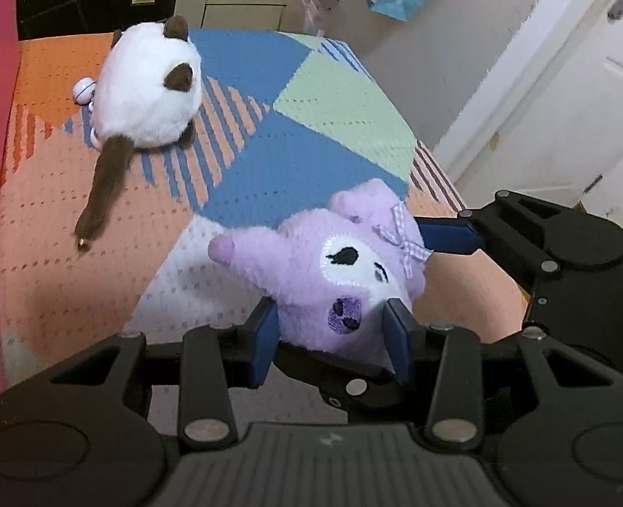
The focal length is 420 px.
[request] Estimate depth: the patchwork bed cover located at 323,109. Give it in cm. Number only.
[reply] 34.2
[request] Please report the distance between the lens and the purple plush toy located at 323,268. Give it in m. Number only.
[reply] 0.158
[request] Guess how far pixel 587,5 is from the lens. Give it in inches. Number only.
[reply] 22.6
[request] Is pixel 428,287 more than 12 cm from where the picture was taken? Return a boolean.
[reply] true
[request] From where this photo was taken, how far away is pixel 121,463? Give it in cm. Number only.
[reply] 5.2
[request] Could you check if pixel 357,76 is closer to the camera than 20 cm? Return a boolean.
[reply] false
